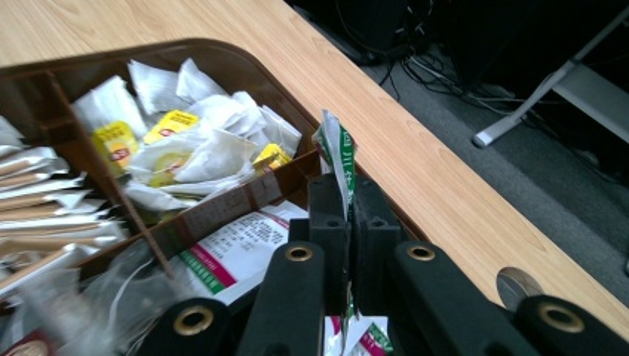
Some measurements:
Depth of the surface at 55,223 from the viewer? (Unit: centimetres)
15.1 cm
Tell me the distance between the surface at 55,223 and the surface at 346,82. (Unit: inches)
12.1 in
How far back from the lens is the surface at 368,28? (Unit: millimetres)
1474 mm
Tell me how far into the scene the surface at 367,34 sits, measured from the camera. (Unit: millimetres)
1496 mm
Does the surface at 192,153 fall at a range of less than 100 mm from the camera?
no
